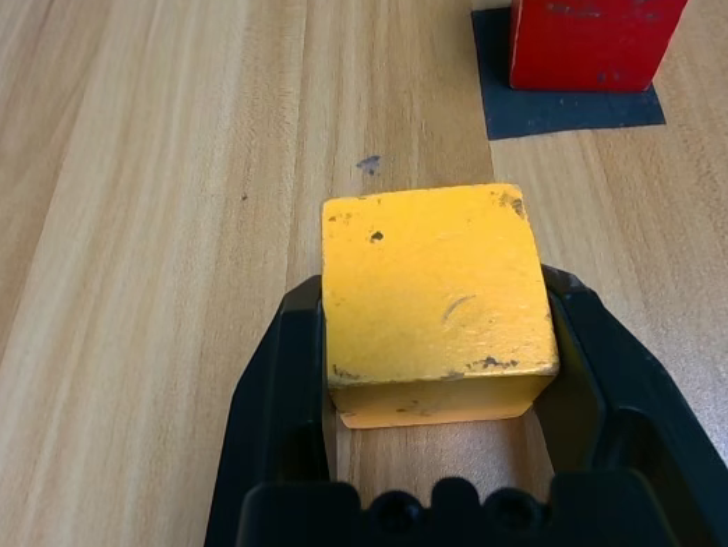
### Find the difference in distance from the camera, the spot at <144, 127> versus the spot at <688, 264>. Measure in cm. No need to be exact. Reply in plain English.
Just about 5 cm.

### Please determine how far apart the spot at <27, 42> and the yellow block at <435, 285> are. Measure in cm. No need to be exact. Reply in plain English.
21 cm or so.

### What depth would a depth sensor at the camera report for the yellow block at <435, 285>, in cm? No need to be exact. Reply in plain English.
Looks like 10 cm.

